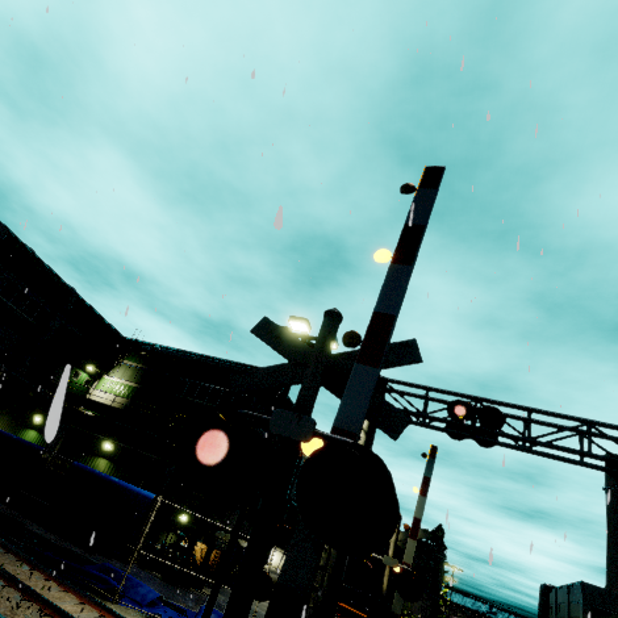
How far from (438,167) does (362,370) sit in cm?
296

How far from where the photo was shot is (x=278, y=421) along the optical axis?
3838 mm

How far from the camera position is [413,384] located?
45.6 feet

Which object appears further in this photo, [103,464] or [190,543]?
[103,464]

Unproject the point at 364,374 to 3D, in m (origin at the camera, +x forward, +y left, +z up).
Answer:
(4.08, -0.51, -0.62)

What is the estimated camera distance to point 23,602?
361 inches

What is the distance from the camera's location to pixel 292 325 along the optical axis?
15202 millimetres

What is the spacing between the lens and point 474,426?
42.1 ft

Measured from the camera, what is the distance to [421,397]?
1442 cm

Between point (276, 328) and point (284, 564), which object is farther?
point (276, 328)

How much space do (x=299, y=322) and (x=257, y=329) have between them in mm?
10056

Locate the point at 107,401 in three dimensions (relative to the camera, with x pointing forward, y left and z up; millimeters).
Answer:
(36469, 18241, -8433)

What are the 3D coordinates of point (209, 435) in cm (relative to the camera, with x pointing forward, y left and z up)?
(377, 91, -115)

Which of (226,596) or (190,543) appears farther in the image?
(226,596)

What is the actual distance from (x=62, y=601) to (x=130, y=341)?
31719mm

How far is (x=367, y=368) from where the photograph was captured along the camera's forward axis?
4109mm

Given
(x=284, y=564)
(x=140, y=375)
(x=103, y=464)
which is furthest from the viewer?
(x=140, y=375)

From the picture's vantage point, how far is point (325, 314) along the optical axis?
4500 millimetres

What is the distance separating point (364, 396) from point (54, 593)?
477 inches

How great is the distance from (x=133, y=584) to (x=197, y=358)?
857 inches

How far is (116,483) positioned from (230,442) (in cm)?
1373

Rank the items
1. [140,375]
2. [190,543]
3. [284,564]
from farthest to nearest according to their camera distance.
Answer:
[140,375]
[190,543]
[284,564]

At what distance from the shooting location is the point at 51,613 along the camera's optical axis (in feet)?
30.0
